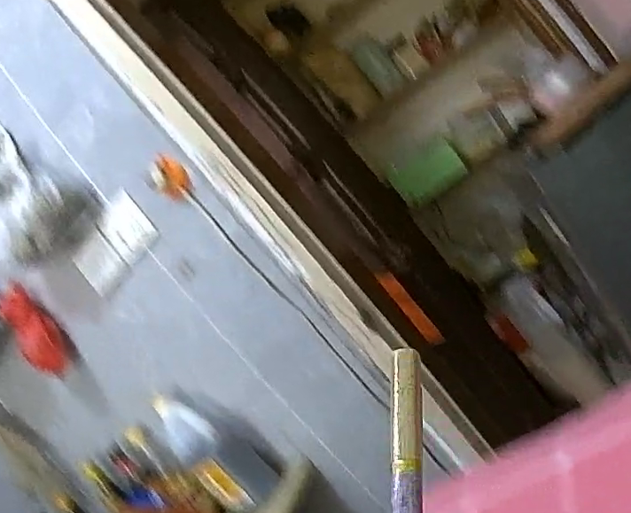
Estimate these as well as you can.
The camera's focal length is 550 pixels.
Q1. What is the depth value of pixel (506, 59)? (in metres)
A1. 1.89

Q2. Out of pixel (546, 94) and pixel (429, 57), which is closer in?
A2. pixel (546, 94)

Q3. Guess how far pixel (156, 452) is from the lens. (in metres)
A3. 0.97

Q4. Looking at this photo, is pixel (486, 52) or pixel (105, 145) farther from where the picture was taken?
A4. pixel (486, 52)

Q5. Need depth of pixel (400, 58) from the camera. (in metres)
A5. 1.95

Q6. Not the pixel distance, the real one: how far is pixel (400, 58) from pixel (546, 94)? (in metres)
A6. 0.76

